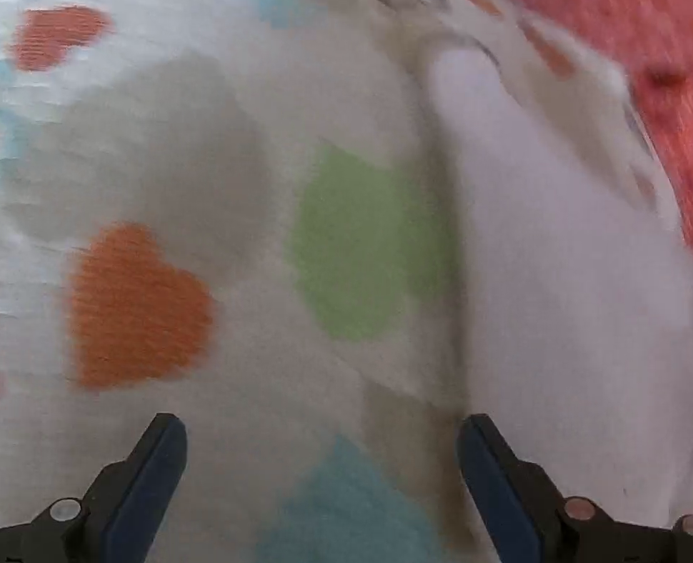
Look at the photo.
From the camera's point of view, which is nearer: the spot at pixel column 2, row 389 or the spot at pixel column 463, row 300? spot at pixel column 2, row 389
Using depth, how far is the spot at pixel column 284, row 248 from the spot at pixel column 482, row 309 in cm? 9.8
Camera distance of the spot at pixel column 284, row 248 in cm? 17.4
